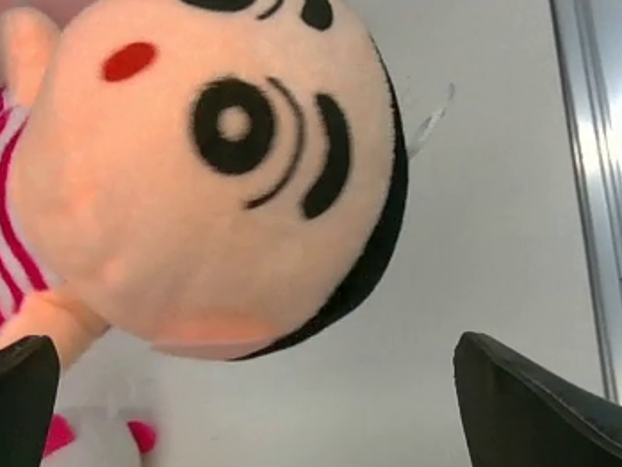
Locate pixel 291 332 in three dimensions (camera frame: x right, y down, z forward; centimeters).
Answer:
(-0.5, 2.5, 17.7)

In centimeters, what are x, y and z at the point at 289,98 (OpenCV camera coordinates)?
(-0.5, -3.0, 16.0)

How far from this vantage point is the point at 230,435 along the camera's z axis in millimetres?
513

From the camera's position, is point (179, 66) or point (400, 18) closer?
point (179, 66)

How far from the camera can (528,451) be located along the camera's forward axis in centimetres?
11.1

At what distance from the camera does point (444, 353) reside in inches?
17.45

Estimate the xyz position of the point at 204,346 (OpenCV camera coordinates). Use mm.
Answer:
(-27, 29, 175)

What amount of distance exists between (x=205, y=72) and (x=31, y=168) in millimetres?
51

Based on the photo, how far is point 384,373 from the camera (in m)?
0.461

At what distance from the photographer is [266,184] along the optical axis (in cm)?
15.8

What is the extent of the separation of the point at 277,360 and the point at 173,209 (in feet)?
1.200

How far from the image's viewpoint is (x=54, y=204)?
164mm

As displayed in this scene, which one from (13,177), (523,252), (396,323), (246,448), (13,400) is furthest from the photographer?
(246,448)

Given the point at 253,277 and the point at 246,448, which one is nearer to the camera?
the point at 253,277

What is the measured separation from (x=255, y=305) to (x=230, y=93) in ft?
0.164

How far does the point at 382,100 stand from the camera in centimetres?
17.7

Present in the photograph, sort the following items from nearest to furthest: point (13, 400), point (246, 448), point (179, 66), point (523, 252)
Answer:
point (13, 400)
point (179, 66)
point (523, 252)
point (246, 448)

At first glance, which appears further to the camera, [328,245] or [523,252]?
[523,252]

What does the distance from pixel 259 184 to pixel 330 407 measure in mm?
345

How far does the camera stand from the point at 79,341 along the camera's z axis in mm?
200

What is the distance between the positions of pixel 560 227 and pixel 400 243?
0.102 m

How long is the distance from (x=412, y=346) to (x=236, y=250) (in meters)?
0.314

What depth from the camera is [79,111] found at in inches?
6.30
